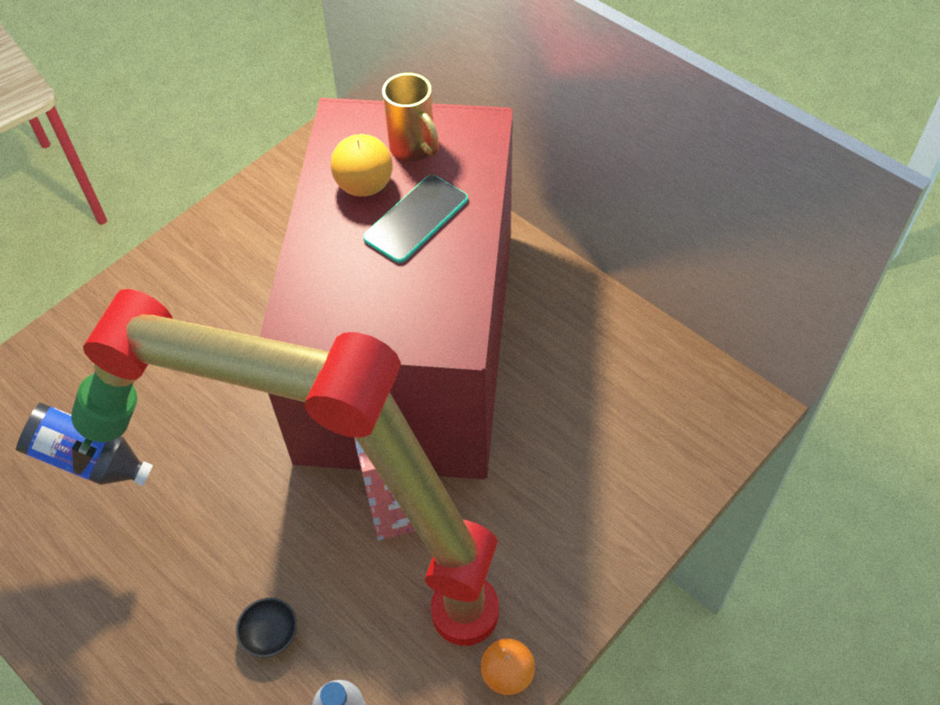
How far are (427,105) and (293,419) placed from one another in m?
0.464

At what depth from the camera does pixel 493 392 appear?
1543 mm

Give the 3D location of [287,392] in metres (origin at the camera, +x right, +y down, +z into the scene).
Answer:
(-0.176, 0.038, 1.024)

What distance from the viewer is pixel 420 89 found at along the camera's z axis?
1463mm

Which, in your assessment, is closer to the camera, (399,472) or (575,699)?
(399,472)

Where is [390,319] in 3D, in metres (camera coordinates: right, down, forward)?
(-0.101, -0.042, 1.346)

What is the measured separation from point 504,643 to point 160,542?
0.514 m

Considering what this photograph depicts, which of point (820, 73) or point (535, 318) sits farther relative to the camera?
point (820, 73)

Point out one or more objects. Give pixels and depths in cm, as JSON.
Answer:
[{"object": "phone", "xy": [415, 218], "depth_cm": 142.8}, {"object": "bowl", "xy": [266, 627], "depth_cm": 142.1}]

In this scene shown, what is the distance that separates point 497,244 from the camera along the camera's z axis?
1.410 metres

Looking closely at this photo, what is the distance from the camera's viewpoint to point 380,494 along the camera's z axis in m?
1.380

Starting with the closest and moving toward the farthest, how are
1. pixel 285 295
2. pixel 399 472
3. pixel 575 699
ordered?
pixel 399 472 → pixel 285 295 → pixel 575 699

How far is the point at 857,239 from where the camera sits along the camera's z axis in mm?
1306

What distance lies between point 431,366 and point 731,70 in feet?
7.656

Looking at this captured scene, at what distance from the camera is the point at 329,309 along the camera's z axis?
135.7 cm

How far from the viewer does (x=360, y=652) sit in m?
1.403

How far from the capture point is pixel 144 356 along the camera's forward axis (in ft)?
3.703

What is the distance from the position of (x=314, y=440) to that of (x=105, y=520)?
0.327 m
